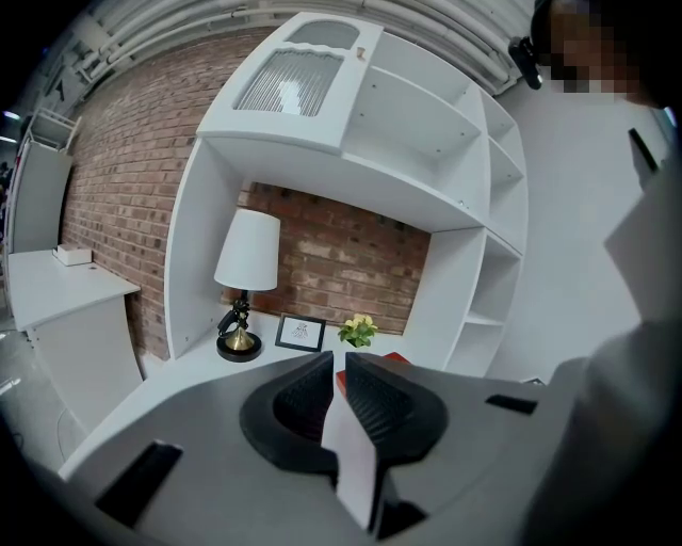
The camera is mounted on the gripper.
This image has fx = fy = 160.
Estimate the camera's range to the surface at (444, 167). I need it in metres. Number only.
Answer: 0.484
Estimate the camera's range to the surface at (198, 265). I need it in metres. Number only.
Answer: 0.331
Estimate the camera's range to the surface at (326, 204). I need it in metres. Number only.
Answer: 0.561
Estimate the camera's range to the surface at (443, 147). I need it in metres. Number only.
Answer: 0.448
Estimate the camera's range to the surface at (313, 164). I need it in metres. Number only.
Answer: 0.304
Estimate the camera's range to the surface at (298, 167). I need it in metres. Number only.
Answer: 0.329
